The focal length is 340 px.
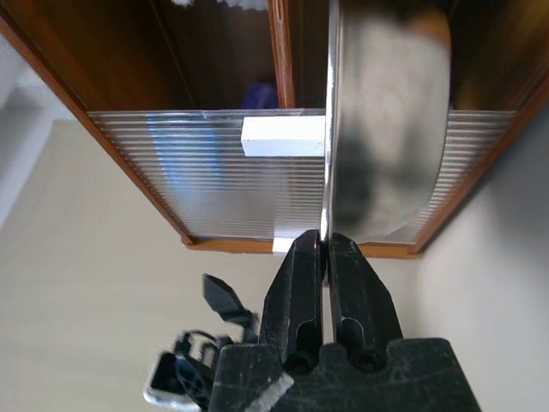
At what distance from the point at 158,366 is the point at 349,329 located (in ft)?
0.976

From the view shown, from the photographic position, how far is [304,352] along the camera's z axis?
65 millimetres

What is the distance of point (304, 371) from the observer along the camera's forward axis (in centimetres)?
6.3

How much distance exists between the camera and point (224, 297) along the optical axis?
0.334 m

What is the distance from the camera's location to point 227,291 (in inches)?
13.17

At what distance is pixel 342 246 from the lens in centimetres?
9.6

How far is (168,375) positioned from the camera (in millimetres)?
311

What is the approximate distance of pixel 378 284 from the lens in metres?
0.084

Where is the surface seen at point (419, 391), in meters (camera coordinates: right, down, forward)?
(0.024, 0.030, 0.054)

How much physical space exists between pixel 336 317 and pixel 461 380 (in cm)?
2.6

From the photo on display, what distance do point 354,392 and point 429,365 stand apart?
15 mm

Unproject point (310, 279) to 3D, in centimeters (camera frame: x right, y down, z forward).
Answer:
(1.0, 1.8, 8.3)

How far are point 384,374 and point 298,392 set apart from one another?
1.5cm

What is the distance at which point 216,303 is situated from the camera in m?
0.339

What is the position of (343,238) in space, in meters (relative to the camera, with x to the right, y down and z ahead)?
(0.023, 0.009, 0.102)

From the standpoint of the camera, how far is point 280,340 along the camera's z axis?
0.227ft
